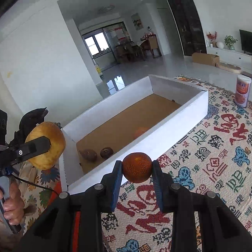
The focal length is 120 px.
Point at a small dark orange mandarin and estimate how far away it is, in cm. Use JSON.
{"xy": [136, 167], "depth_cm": 10.7}
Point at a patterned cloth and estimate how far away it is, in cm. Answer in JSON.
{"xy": [221, 164], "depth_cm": 24.0}
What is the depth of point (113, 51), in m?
4.435
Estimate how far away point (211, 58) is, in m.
1.810
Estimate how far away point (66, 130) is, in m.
0.438
